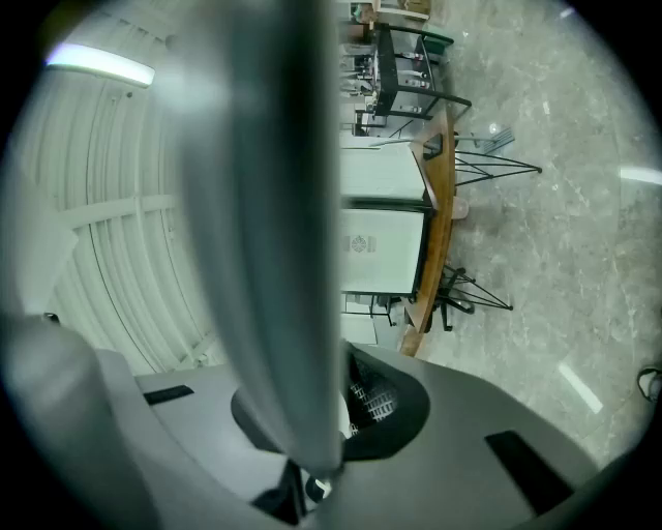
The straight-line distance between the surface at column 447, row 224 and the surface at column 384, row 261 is sixteen inches.
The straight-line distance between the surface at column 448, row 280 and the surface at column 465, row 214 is twenty-five inches.
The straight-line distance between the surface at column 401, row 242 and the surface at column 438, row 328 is fifty-seven inches.
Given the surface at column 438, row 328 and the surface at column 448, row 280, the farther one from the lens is the surface at column 438, row 328.
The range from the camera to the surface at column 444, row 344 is fifty-four inches.
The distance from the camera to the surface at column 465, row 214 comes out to forty-five inches.
